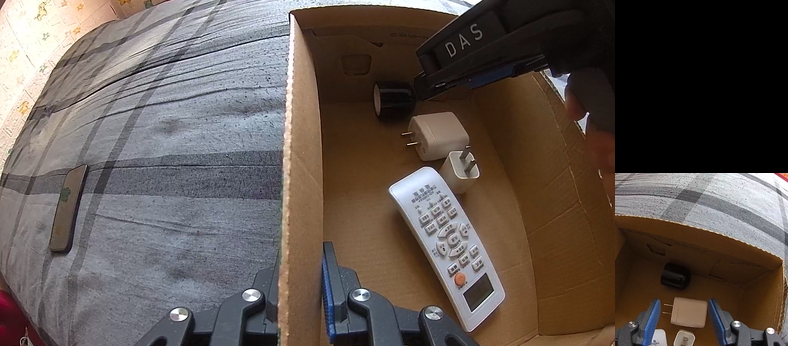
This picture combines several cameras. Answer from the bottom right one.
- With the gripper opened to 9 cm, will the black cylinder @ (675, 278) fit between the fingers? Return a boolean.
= True
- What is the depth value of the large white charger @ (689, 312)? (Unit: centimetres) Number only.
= 16.2
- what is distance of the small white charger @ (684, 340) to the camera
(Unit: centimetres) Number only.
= 14.7
